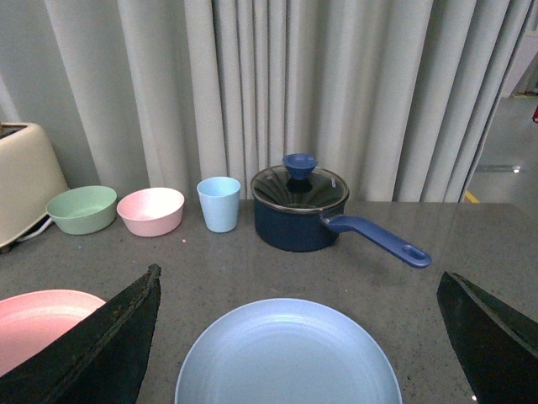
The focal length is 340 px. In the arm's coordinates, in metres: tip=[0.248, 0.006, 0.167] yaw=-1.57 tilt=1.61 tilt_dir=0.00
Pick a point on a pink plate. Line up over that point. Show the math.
Pink plate: pixel (38, 324)
Spot straight below the gripper: below the image
Offset right in the image: about -0.299 m
Offset up in the image: about 0.214 m
Image right, in the arm's axes = (cos(yaw), sin(yaw)) = (cos(-1.57), sin(-1.57)) = (0.001, -1.000)
Image up, in the arm's axes = (-sin(yaw), cos(yaw)) = (1.000, 0.001)
Move = offset right * image right + offset up * image up = -0.299 * (0.001, -1.000) + 0.214 * (1.000, 0.001) = (0.214, 0.299) m
New position = tip + move = (0.248, 0.006) + (0.214, 0.299) = (0.462, 0.305) m
Distance to move = sqrt(0.214^2 + 0.299^2) = 0.368 m
Lined up to begin with (within 0.02 m)? 0.368 >= 0.02, so no
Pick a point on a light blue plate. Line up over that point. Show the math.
Light blue plate: pixel (286, 353)
Spot straight below the gripper: below the image
Offset right in the image: about 0.004 m
Offset up in the image: about 0.181 m
Image right, in the arm's axes = (cos(yaw), sin(yaw)) = (cos(-1.57), sin(-1.57)) = (0.001, -1.000)
Image up, in the arm's axes = (-sin(yaw), cos(yaw)) = (1.000, 0.001)
Move = offset right * image right + offset up * image up = 0.004 * (0.001, -1.000) + 0.181 * (1.000, 0.001) = (0.181, -0.004) m
New position = tip + move = (0.248, 0.006) + (0.181, -0.004) = (0.429, 0.002) m
Distance to move = sqrt(0.181^2 + (-0.004)^2) = 0.181 m
Lined up to begin with (within 0.02 m)? 0.181 >= 0.02, so no
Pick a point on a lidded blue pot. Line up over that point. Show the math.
Lidded blue pot: pixel (298, 215)
Spot straight below the gripper: below the image
Offset right in the image: about 0.030 m
Offset up in the image: about 0.371 m
Image right, in the arm's axes = (cos(yaw), sin(yaw)) = (cos(-1.57), sin(-1.57)) = (0.001, -1.000)
Image up, in the arm's axes = (-sin(yaw), cos(yaw)) = (1.000, 0.001)
Move = offset right * image right + offset up * image up = 0.030 * (0.001, -1.000) + 0.371 * (1.000, 0.001) = (0.371, -0.030) m
New position = tip + move = (0.248, 0.006) + (0.371, -0.030) = (0.619, -0.024) m
Distance to move = sqrt(0.371^2 + (-0.030)^2) = 0.372 m
Lined up to begin with (within 0.02 m)? 0.372 >= 0.02, so no
